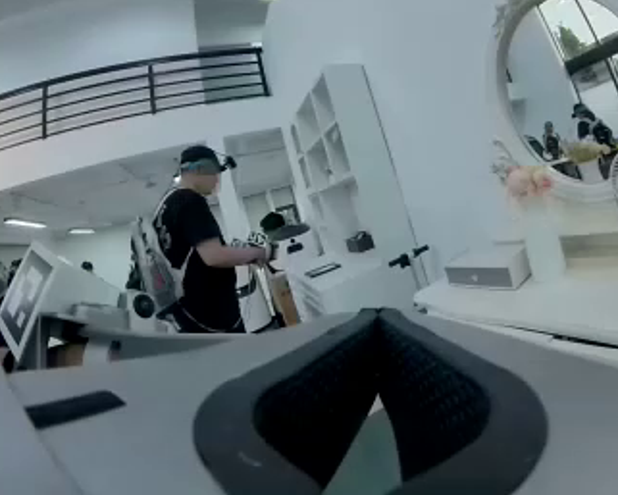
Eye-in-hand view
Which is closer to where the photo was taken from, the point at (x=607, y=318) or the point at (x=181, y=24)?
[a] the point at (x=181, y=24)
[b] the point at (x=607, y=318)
[b]
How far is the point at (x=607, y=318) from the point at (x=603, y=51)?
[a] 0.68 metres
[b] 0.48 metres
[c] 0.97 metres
[a]
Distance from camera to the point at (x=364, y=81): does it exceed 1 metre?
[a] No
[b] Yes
[b]
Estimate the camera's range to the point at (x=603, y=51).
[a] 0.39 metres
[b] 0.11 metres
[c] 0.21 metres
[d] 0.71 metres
[a]
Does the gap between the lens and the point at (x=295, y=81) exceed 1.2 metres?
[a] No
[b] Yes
[b]
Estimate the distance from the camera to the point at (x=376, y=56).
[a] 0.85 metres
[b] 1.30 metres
[b]
